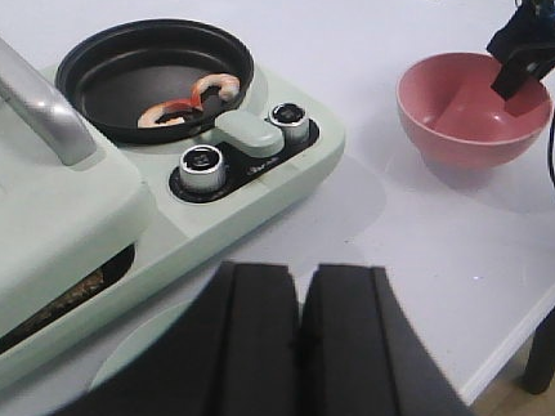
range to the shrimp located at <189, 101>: 54.5 cm.
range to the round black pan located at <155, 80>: 57.8 cm.
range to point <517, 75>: 52.0 cm.
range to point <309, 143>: 50.3 cm.
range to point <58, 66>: 57.9 cm.
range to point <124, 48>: 59.9 cm.
